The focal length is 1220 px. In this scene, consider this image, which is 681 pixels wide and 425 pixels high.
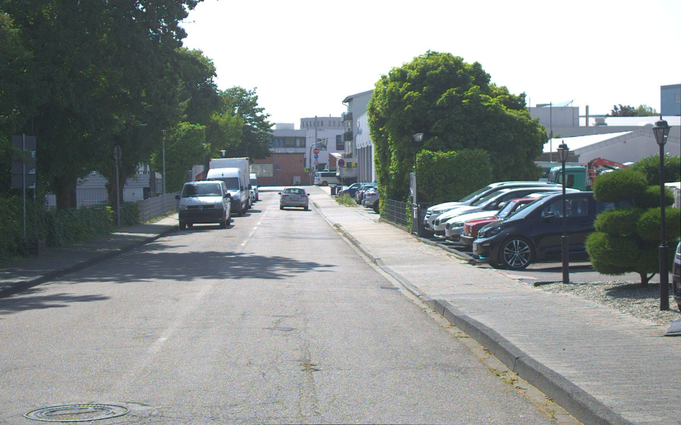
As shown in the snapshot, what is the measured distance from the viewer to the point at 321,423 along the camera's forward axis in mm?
8054

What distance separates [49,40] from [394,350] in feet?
69.9

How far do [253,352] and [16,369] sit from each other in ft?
7.42

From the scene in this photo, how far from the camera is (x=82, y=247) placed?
33630mm

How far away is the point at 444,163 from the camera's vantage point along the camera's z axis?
133ft

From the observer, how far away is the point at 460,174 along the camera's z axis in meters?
40.5

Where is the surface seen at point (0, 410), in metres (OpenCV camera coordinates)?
(-2.39, 1.42, 8.57)

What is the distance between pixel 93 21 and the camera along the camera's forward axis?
31397 mm

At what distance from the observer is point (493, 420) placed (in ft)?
27.3

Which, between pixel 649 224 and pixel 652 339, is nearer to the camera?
pixel 652 339

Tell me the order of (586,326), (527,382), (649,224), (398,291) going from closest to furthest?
(527,382)
(586,326)
(649,224)
(398,291)

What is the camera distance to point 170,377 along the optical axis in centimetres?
1004

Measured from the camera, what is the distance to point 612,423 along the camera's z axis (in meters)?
7.77

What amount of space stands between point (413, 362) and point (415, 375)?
2.20 feet

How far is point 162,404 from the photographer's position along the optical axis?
8.78 metres

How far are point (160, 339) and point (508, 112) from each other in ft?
101

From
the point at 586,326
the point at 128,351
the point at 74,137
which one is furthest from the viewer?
the point at 74,137

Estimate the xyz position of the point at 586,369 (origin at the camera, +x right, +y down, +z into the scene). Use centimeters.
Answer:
(208, 135, 1018)

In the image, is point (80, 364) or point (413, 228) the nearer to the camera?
point (80, 364)

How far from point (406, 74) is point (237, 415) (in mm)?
35865

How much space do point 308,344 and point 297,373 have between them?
85.4 inches

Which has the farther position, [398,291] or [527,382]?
[398,291]

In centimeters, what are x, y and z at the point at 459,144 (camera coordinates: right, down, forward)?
(416, -219, 4181)
